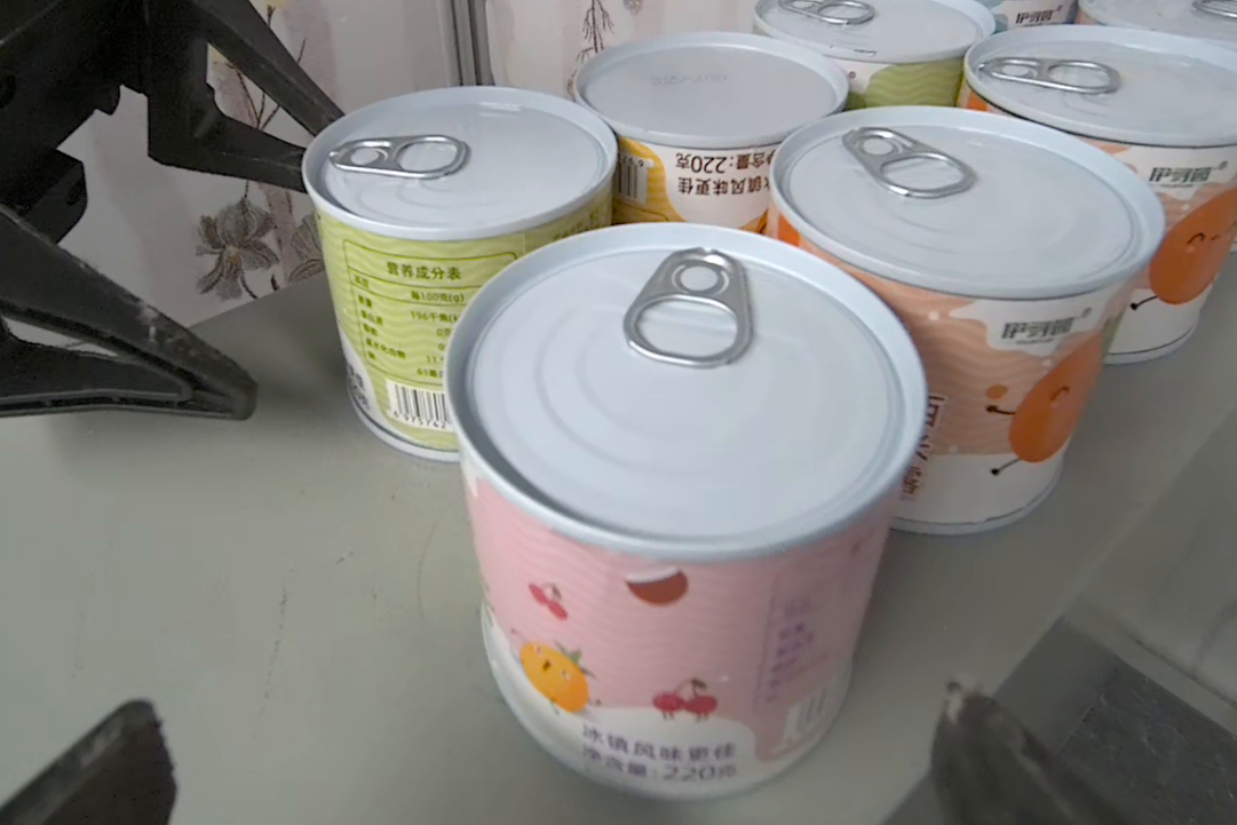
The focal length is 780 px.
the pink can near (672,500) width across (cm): 6.3
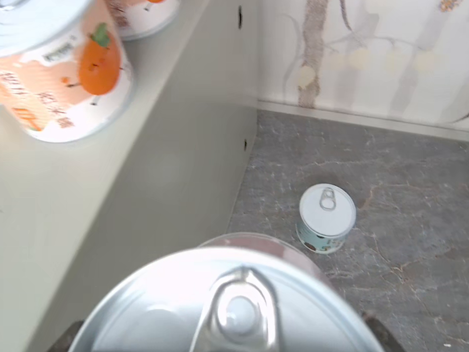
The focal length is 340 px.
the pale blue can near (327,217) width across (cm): 7.4
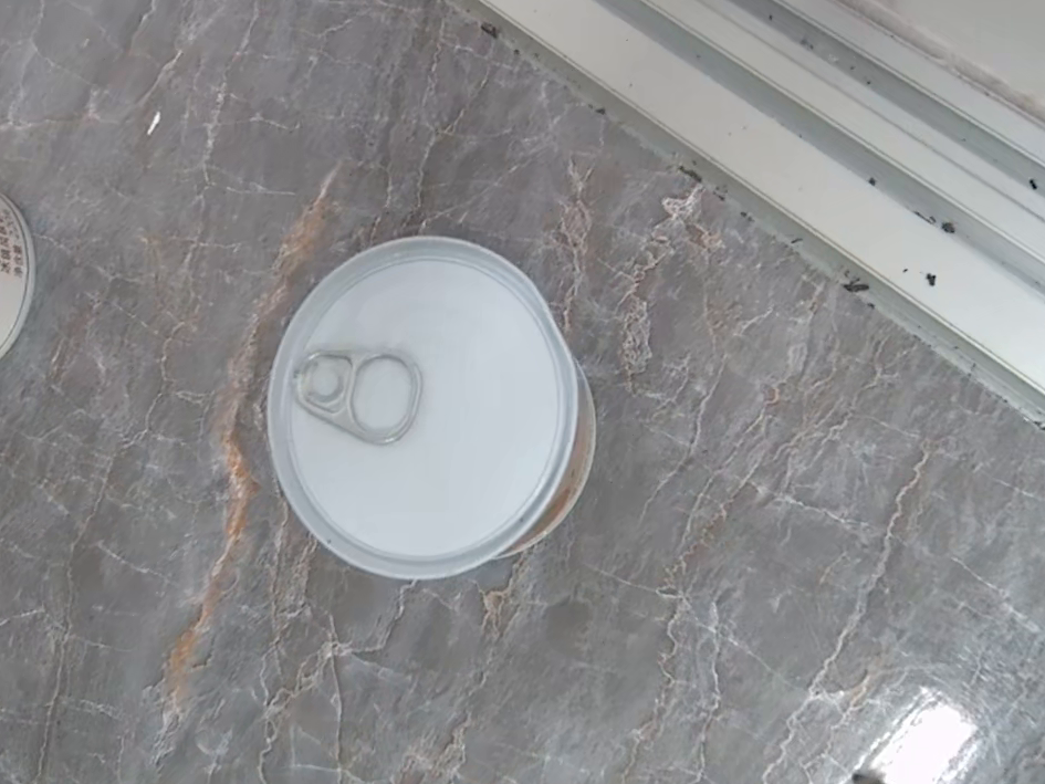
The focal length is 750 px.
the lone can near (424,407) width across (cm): 7.7
